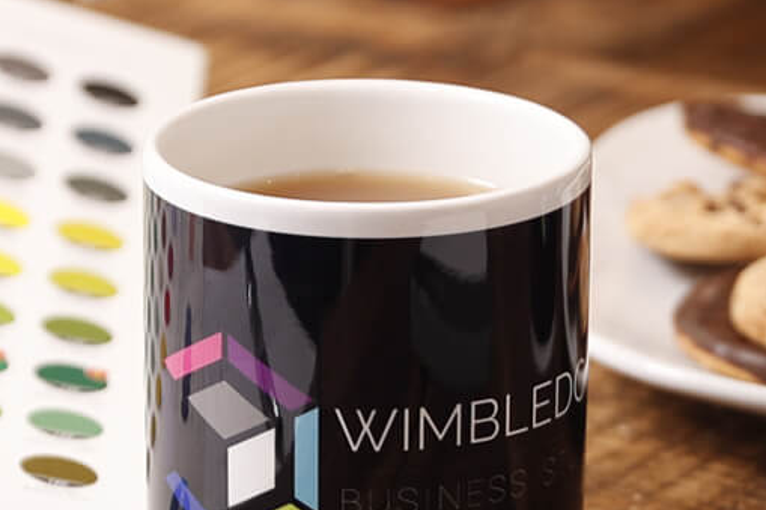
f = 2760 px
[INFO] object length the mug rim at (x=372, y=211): 3 inches.
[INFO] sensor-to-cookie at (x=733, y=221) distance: 26 inches.
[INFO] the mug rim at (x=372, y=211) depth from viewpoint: 19 inches.
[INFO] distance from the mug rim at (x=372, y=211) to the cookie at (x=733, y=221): 8 inches.
